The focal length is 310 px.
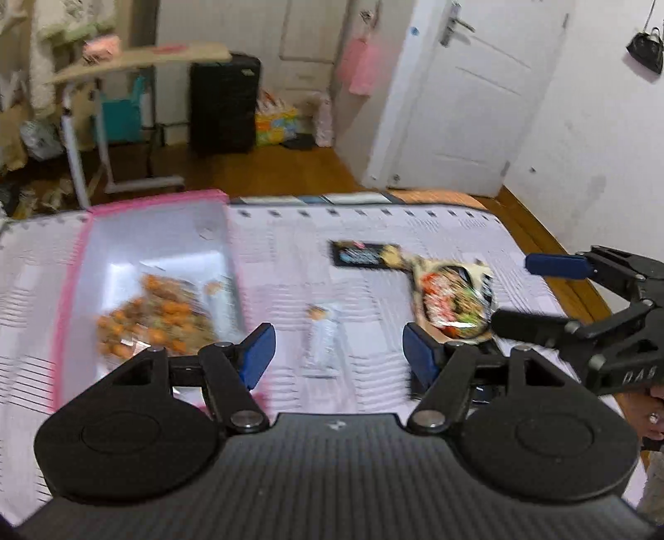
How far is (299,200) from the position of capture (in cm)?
61.1

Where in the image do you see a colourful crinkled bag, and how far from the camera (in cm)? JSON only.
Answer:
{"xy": [452, 299], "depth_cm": 41.4}

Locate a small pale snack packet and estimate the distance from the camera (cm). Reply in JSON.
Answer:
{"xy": [326, 337], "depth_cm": 36.2}

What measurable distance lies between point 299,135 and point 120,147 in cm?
106.6

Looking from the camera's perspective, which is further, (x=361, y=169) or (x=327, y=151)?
(x=327, y=151)

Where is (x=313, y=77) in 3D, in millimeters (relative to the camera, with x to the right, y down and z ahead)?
(-130, -1063, 1625)

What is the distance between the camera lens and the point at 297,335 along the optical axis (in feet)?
1.254

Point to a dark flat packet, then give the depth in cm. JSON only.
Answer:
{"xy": [359, 254], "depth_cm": 49.4}

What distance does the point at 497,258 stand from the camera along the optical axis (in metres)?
0.578

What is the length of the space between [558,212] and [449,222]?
130.9 cm

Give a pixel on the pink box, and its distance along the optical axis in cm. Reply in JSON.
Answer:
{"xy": [79, 258], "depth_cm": 27.6}

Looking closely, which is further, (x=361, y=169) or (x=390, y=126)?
(x=361, y=169)

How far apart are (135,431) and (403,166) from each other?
1598mm

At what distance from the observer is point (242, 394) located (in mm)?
71

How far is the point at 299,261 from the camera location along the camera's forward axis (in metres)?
0.475

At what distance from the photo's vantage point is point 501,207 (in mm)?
1820

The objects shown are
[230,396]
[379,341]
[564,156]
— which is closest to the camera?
[230,396]

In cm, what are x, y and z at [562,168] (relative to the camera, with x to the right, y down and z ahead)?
(127.6, -49.5, 135.1)

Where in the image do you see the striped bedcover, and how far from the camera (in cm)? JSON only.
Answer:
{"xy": [291, 249], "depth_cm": 49.1}

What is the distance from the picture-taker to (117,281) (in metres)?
0.371

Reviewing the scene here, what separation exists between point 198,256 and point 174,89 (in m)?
1.351

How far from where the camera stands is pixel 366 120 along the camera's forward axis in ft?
4.641
